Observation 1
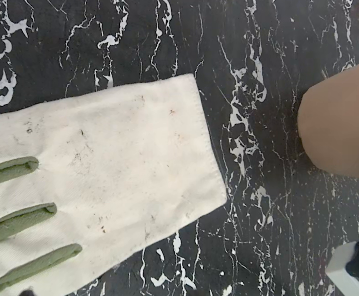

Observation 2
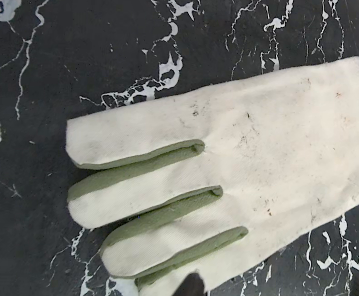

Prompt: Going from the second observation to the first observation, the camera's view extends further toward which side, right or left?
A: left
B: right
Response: B

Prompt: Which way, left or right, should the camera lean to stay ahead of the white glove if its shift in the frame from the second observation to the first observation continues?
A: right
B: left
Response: B

